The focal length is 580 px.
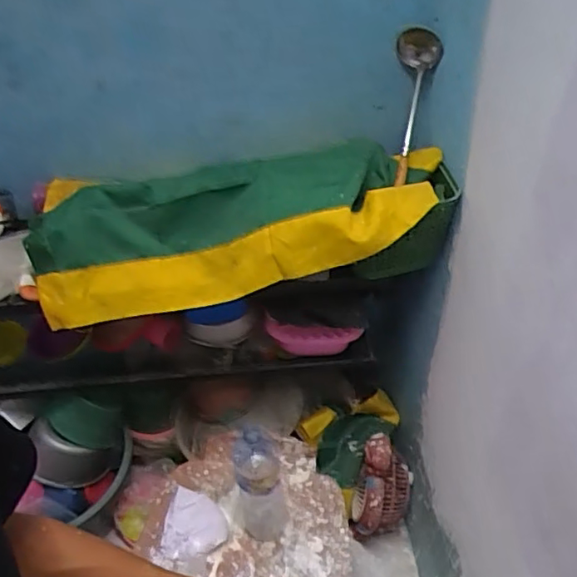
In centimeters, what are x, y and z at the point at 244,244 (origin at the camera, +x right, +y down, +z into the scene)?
(-8.1, -8.1, 106.5)

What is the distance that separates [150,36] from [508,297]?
0.842 metres

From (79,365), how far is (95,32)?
0.719 metres

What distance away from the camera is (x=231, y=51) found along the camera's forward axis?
117.7 centimetres

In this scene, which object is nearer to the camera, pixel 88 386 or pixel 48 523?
pixel 48 523

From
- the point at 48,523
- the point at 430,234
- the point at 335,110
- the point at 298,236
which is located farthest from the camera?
the point at 335,110

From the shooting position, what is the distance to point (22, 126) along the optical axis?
1.137m

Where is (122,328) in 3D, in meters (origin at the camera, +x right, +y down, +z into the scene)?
(-0.385, 0.094, 1.339)

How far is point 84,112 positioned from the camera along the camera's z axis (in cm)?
116.3

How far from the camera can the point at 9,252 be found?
3.829 feet

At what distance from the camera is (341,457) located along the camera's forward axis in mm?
1500

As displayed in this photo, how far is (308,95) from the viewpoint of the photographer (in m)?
1.233

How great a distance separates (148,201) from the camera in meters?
1.121

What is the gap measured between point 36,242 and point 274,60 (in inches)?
23.79

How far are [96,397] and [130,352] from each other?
0.134m

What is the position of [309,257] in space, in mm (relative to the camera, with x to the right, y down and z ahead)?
(37, -54, 1004)

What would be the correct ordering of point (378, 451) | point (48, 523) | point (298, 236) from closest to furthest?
point (48, 523) → point (298, 236) → point (378, 451)

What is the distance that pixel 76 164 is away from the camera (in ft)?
3.990

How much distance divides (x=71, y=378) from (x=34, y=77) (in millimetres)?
658

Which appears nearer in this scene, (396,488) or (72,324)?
(72,324)

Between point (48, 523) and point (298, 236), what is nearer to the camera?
point (48, 523)

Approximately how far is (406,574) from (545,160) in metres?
1.115

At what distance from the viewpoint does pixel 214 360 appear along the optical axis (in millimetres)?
1332
